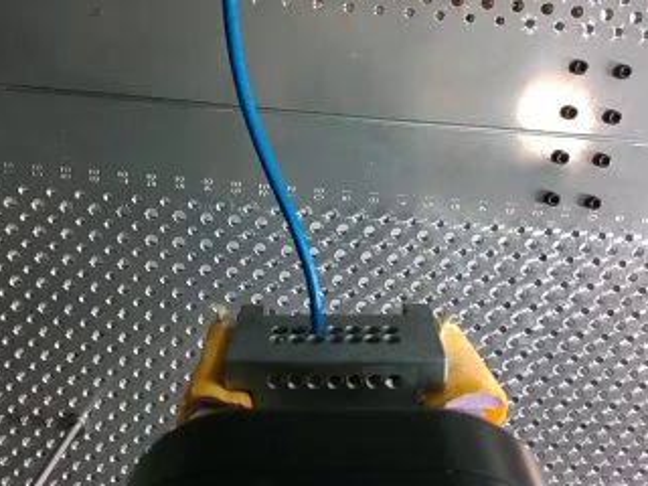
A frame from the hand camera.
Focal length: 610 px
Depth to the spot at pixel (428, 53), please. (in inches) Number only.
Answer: 16.3
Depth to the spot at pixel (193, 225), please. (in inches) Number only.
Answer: 17.6
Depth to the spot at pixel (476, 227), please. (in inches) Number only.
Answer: 17.6
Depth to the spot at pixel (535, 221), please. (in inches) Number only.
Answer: 17.6
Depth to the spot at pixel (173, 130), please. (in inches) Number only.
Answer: 16.8
